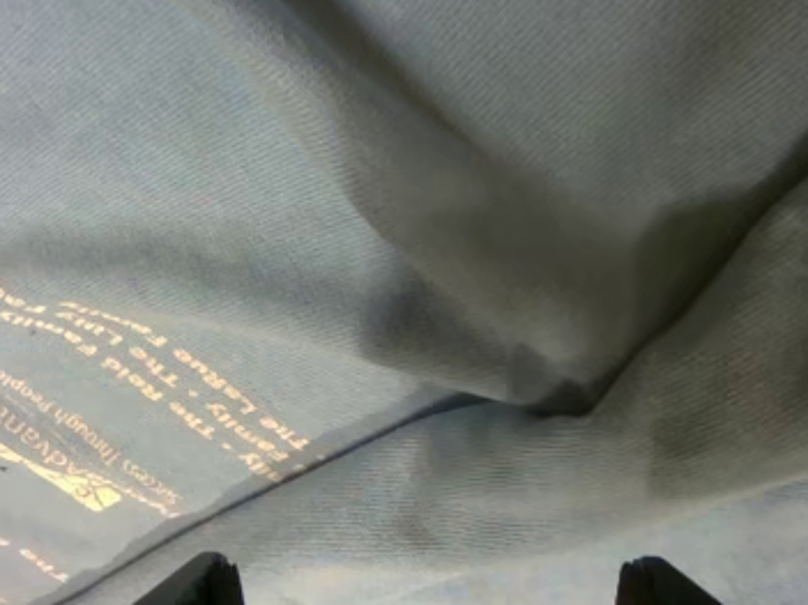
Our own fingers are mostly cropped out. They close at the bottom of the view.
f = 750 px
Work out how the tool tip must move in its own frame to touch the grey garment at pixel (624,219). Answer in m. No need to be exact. right: 0.03m, up: 0.04m, forward: 0.04m
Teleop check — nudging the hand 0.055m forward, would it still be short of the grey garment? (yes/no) no
